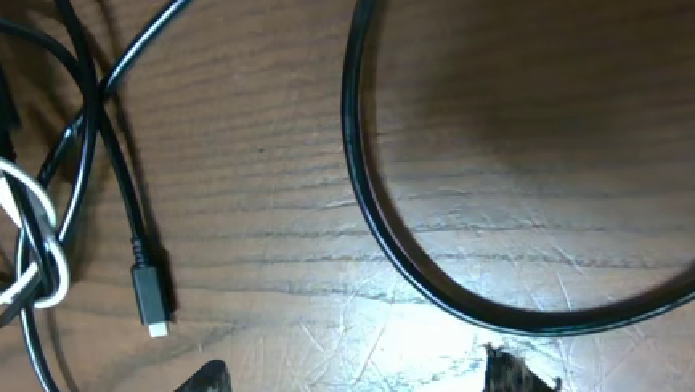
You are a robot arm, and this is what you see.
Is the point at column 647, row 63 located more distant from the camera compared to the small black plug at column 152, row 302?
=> Nope
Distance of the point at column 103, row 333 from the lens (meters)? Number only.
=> 0.194
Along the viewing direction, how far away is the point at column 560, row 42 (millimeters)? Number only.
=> 133
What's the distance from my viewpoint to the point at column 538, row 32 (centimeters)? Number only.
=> 13.4
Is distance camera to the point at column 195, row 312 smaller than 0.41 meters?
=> Yep
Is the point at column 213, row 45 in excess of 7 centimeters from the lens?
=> Yep
